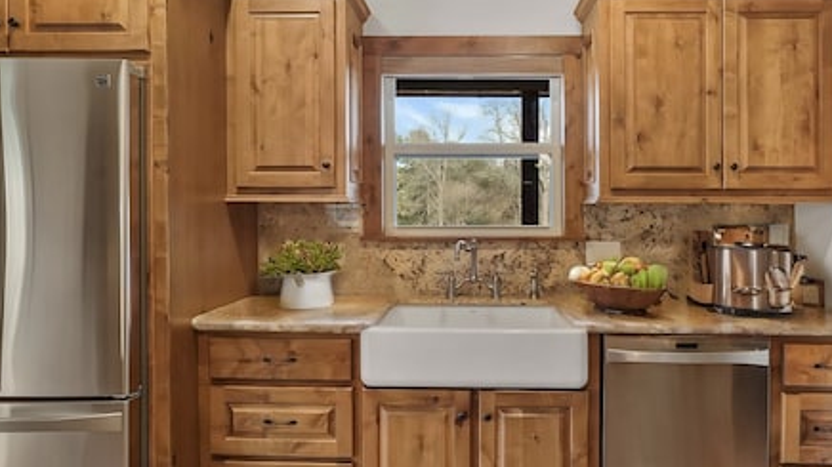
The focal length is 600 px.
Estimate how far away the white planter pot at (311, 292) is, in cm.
255.9
